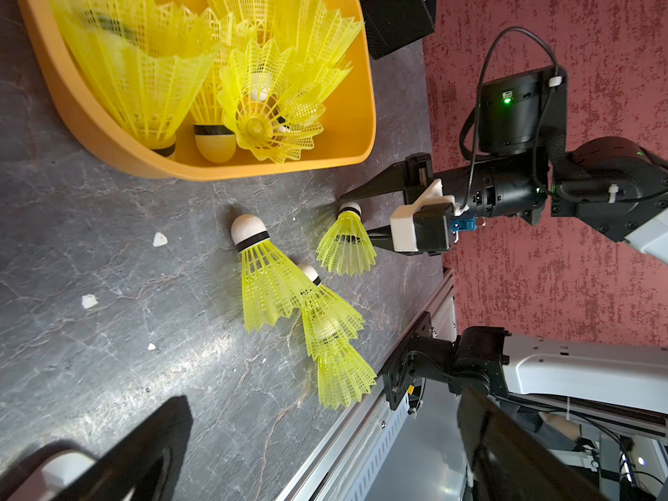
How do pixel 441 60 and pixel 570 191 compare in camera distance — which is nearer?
pixel 570 191

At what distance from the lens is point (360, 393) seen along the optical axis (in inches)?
10.73

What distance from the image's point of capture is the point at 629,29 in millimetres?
484

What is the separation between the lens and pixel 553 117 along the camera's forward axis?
0.873ft

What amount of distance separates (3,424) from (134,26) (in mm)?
190

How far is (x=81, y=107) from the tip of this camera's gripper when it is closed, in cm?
13.3

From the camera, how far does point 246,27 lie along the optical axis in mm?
162

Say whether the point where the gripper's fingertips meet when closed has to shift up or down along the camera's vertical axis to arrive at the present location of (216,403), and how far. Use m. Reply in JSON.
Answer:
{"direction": "down", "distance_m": 0.058}

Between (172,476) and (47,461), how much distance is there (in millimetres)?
105

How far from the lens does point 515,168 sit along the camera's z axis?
0.968 feet

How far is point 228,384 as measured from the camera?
0.219 metres

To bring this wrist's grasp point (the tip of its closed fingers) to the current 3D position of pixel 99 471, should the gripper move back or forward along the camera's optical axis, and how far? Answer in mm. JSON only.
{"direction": "back", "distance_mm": 33}

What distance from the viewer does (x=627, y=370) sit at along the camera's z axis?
32.4 centimetres

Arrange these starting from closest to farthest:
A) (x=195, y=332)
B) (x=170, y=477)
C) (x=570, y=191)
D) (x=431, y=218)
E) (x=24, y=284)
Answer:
(x=170, y=477) < (x=24, y=284) < (x=195, y=332) < (x=431, y=218) < (x=570, y=191)

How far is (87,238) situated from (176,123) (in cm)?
7.7

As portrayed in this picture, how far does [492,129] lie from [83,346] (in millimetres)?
358

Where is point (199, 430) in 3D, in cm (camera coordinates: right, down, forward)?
(-9.7, 12.1, 20.0)

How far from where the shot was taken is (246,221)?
212mm

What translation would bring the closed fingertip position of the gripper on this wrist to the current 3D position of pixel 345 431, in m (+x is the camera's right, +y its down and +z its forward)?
(0.016, 0.157, 0.252)

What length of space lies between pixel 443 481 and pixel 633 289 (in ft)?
1.793

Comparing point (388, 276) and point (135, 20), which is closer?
point (135, 20)

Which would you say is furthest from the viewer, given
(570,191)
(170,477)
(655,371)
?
(655,371)

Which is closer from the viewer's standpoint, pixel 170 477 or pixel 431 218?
pixel 170 477

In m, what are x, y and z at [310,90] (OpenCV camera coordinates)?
(-0.018, -0.113, 0.212)

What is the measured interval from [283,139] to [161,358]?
16.4 centimetres

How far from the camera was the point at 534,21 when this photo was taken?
544 millimetres

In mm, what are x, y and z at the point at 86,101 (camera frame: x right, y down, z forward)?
(-90, -51, 99)
